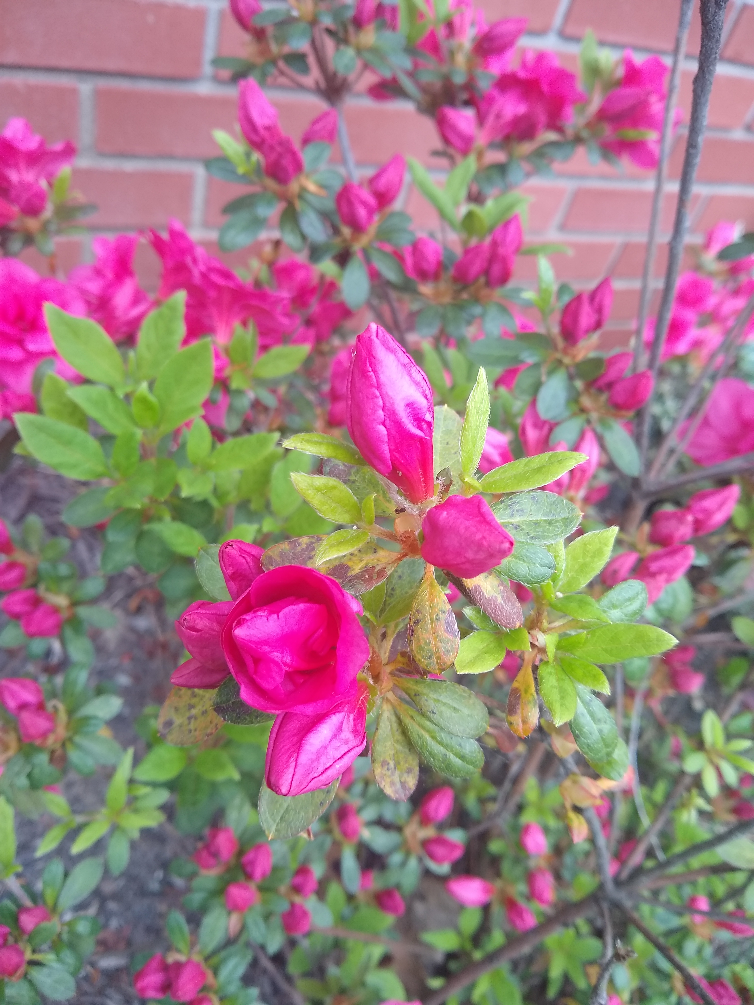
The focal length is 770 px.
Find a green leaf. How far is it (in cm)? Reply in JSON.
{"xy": [617, 642], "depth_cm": 18.1}
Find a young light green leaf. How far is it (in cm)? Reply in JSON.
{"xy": [586, 559], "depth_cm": 19.1}
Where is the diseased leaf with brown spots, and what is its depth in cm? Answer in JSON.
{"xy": [432, 627], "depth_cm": 16.4}
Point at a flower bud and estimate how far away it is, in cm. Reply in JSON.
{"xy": [392, 412], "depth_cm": 16.0}
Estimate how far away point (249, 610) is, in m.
0.14
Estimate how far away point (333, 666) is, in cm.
14.8
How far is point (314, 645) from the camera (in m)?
0.15
